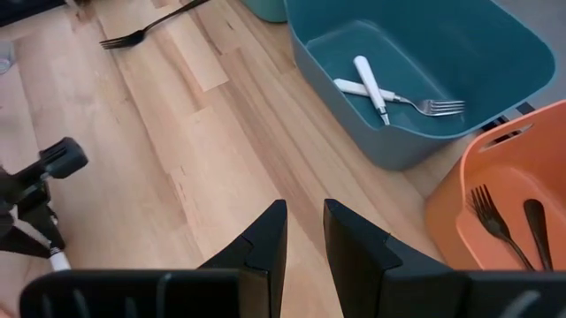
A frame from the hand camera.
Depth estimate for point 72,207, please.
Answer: It's roughly 347 millimeters from the lens.
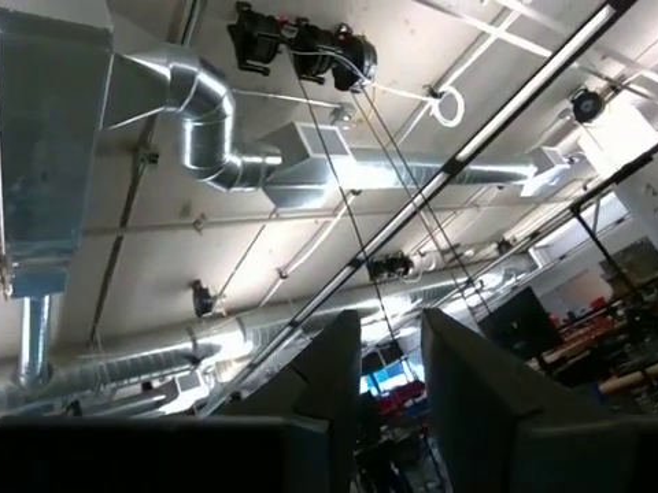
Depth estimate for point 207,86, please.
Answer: It's roughly 1874 millimeters from the lens.
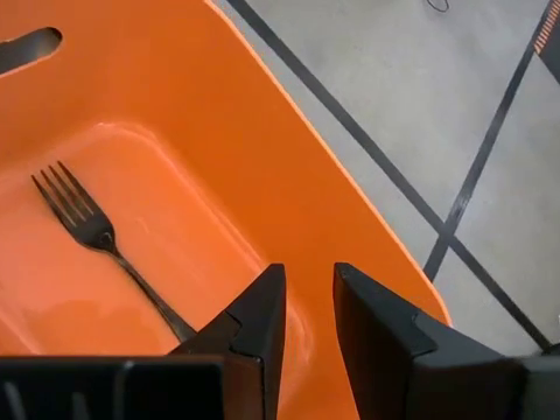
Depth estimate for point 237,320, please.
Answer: It's roughly 69 millimeters from the lens.
